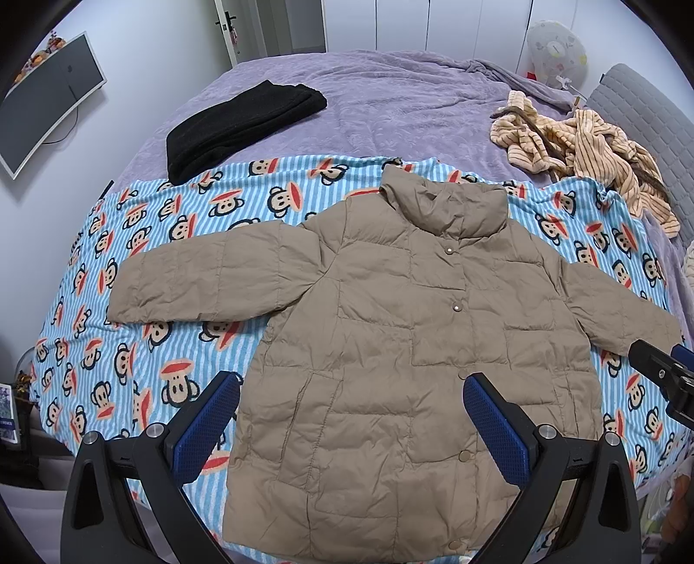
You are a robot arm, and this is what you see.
Operator: How far is the surface at (561, 308) from where the picture was taken, in centimetres? Round it. Number only.
Robot: 35
Operator: How far is the surface at (296, 115) from where the picture was taken, in centimetres? Round it. Number only.
Robot: 60
Operator: How far is the surface at (430, 305) from where the picture was taken, in centimetres? Round it. Number only.
Robot: 37
